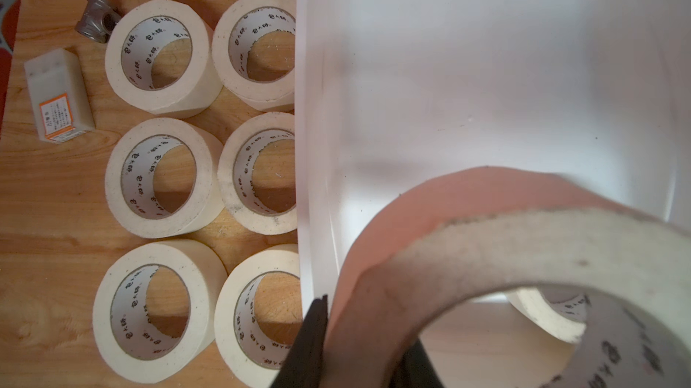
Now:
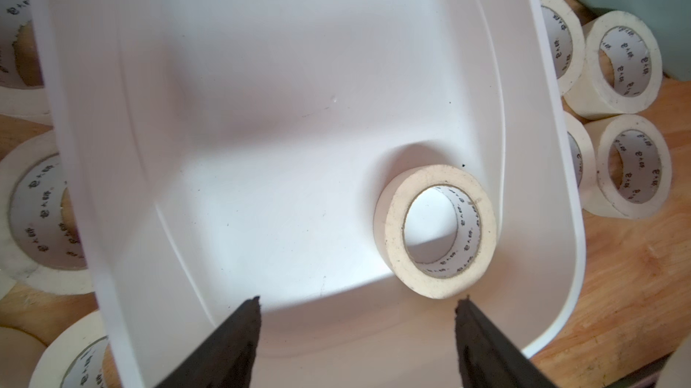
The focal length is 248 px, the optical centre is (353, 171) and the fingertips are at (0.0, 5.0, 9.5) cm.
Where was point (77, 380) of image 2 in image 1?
[244, 299]
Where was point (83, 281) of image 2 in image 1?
[265, 224]
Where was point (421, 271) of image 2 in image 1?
[548, 305]
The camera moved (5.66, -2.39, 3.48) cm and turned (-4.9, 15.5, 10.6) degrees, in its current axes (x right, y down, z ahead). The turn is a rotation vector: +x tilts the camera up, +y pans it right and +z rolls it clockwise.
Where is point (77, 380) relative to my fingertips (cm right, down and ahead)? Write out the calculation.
In image 1: (244, 299)
Lens distortion: small
Without the rotation = (244, 299) rotated by (4.9, -15.5, -10.6) degrees = (188, 317)
Disparity in x = 188 - 77 = 111 px
Pixels from centre = 188 - 353 = -165 px
Depth = (focal length × move right - pixels from centre × move ahead) / disparity = (248 × 5.66 - (-165) × 3.48) / 111 = (1403.68 - (-574.2)) / 111 = 1977.88 / 111 = 17.8 cm
Right of the camera ≈ -19.9 cm
Down from the camera ≈ 14.2 cm
Offset = (right, down, depth) - fingertips = (-19.9, 14.2, 17.8) - (0.0, 5.0, 9.5) = (-19.9, 9.2, 8.3) cm
If I closed now, would that point be between the fingertips? no
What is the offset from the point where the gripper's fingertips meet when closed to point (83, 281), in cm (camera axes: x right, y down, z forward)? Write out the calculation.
In image 1: (265, 224)
Lens distortion: small
Without the rotation = (265, 224) rotated by (4.9, -15.5, -10.6) degrees = (194, 232)
Disparity in x = 194 - 83 = 111 px
Pixels from centre = 194 - 353 = -159 px
Depth = (focal length × move right - pixels from centre × move ahead) / disparity = (248 × 5.66 - (-159) × 3.48) / 111 = (1403.68 - (-553.32)) / 111 = 1957 / 111 = 17.6 cm
Right of the camera ≈ -19.3 cm
Down from the camera ≈ 7.4 cm
Offset = (right, down, depth) - fingertips = (-19.3, 7.4, 17.6) - (0.0, 5.0, 9.5) = (-19.3, 2.4, 8.1) cm
If I closed now, would that point be between the fingertips? no
